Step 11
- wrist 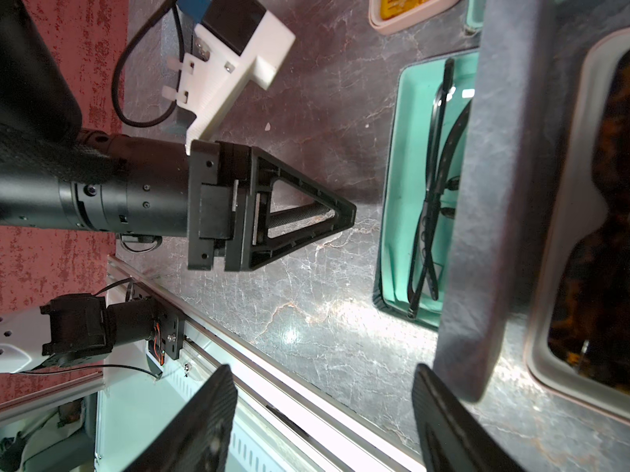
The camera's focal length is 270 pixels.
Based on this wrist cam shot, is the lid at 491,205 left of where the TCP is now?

no

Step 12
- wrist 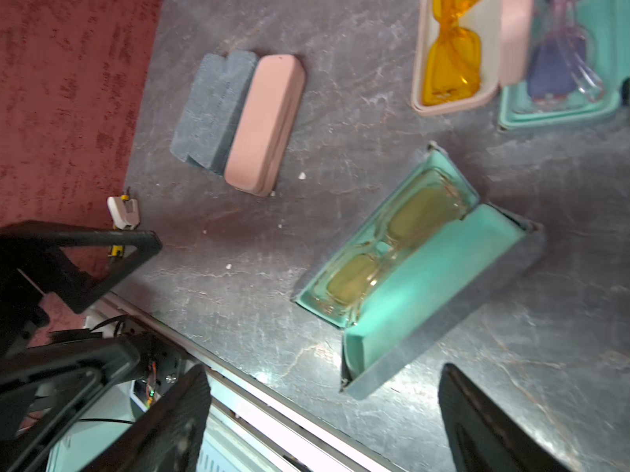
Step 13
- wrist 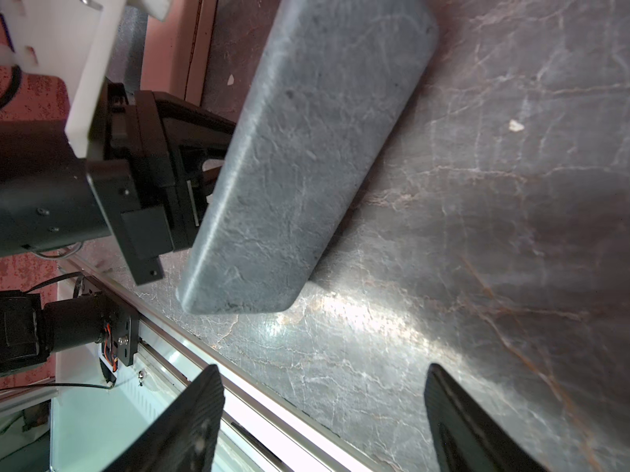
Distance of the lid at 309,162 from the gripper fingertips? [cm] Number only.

8.6

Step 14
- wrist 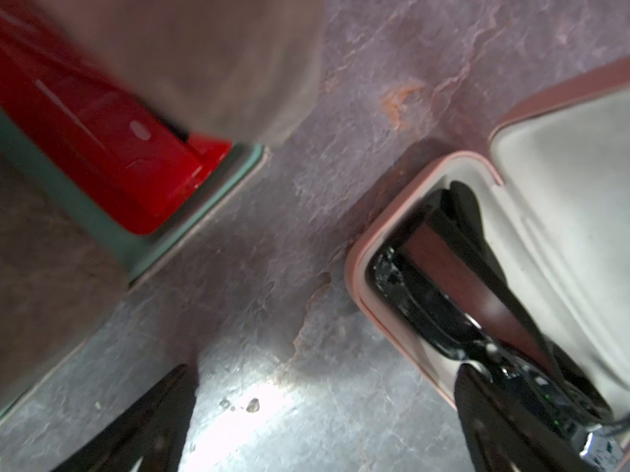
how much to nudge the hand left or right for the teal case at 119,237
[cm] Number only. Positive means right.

-6.4

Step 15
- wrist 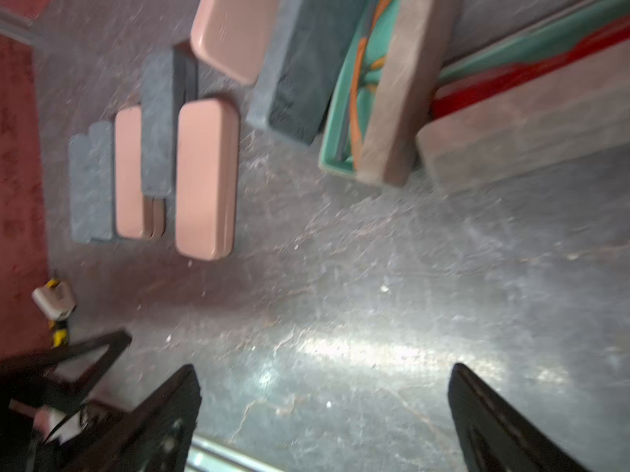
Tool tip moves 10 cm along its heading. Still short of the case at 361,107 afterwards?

yes

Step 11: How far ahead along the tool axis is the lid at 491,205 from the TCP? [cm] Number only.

2.5

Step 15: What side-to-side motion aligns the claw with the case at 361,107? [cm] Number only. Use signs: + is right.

+3.1

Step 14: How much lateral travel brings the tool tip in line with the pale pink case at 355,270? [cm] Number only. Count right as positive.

+1.1

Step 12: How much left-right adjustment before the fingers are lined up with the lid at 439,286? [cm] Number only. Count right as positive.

+9.4

